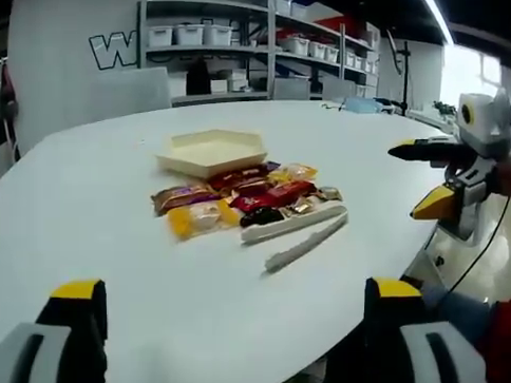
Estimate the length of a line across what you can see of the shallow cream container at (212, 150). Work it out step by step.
Physical size ≈ 20.7 cm
Edges: (158, 163), (263, 145)
Size in pixels = √((263 − 158)² + (163 − 145)²) = 107 px
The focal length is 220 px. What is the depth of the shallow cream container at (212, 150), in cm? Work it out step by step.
Depth = focal length × physical size ÷ size in pixels = 220 × 20.7 ÷ 107 = 42.6 cm
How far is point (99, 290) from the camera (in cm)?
8.5
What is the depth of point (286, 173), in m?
0.34
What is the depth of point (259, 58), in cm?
281.8
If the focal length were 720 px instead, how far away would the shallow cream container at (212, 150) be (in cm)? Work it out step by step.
Depth = focal length × physical size ÷ size in pixels = 720 × 20.7 ÷ 107 = 139.3 cm
